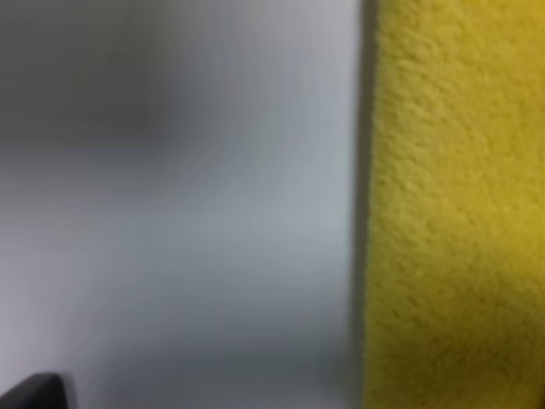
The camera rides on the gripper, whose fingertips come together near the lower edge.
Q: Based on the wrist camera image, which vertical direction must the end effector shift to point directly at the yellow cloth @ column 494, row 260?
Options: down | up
up
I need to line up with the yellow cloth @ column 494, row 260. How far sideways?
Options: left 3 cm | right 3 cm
right 3 cm
